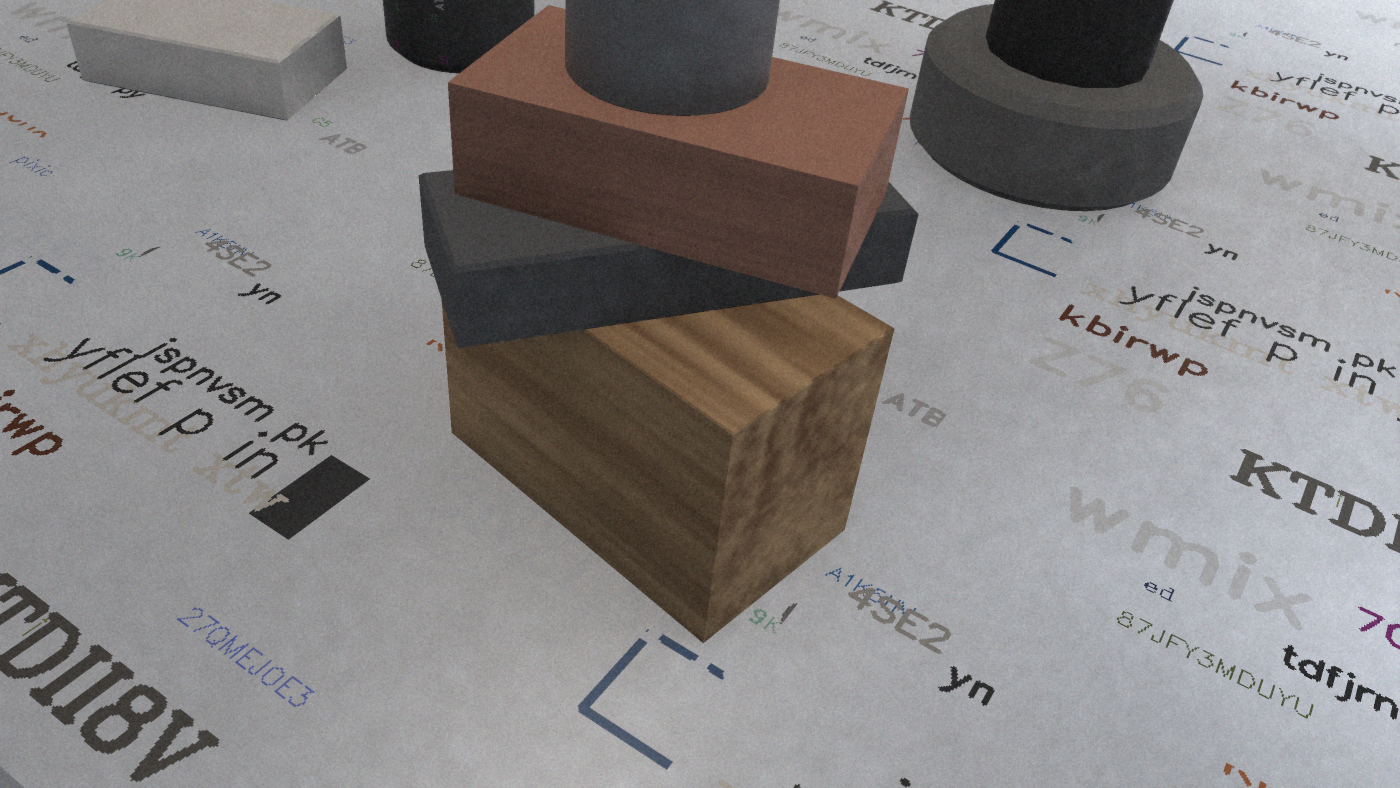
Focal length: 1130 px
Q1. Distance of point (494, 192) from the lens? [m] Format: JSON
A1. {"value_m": 0.197}

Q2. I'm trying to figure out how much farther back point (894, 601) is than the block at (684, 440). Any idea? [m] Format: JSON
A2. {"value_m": 0.038}

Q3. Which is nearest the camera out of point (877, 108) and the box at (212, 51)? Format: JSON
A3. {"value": "point (877, 108)"}

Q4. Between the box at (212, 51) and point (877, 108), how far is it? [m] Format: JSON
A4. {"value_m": 0.248}

